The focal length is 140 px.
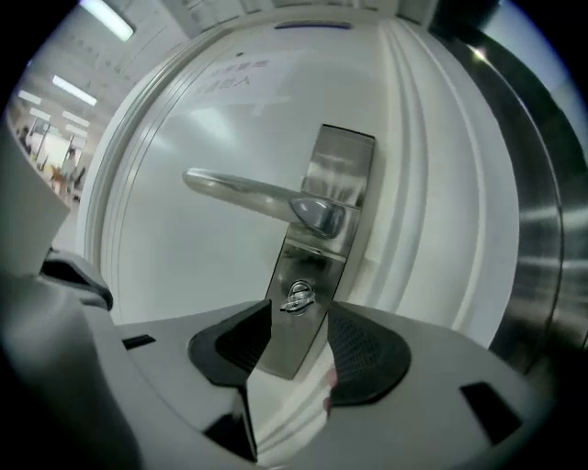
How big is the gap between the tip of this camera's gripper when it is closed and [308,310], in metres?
0.04

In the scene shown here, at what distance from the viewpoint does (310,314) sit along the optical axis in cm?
13.0

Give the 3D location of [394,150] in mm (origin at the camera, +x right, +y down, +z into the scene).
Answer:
(108, -92, 118)

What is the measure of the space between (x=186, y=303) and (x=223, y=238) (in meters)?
0.13

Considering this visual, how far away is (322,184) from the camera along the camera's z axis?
0.14 meters

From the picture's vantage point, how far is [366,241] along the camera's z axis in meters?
0.13

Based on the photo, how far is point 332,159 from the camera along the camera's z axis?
0.14 m

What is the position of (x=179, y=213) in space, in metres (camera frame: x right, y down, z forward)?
(-0.180, -0.032, 0.177)

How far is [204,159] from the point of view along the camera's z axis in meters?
0.18

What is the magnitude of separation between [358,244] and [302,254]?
58 millimetres

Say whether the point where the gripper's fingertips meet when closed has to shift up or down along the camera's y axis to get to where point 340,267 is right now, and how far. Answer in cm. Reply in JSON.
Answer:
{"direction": "up", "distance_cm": 2.1}

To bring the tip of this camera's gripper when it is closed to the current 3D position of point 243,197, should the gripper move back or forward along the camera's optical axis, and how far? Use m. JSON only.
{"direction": "back", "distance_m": 0.018}

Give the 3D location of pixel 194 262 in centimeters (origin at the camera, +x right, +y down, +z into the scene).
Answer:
(-14.2, 4.1, 16.7)

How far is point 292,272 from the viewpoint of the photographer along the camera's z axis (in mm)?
137

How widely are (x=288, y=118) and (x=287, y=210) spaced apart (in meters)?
0.17

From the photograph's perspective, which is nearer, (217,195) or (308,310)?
(217,195)

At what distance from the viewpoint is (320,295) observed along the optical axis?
129mm

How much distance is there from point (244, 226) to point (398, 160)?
183mm

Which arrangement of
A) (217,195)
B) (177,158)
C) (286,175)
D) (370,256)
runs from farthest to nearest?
(177,158) > (286,175) > (370,256) > (217,195)

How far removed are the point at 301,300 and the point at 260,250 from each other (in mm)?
71

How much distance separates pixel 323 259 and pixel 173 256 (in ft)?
0.73

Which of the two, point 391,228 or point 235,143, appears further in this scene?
point 235,143

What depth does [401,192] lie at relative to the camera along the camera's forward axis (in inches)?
4.16

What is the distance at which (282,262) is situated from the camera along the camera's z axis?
0.458ft

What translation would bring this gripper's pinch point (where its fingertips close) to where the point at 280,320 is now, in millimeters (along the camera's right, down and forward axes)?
(-9, 42, 30)

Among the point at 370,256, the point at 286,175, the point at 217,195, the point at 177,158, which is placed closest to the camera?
the point at 217,195

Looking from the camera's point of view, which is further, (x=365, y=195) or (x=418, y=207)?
(x=365, y=195)
